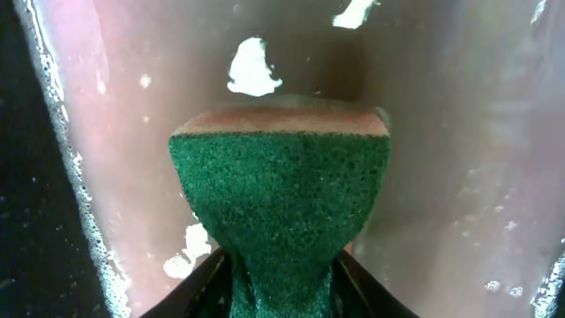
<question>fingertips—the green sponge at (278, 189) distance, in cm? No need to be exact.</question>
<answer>3 centimetres</answer>
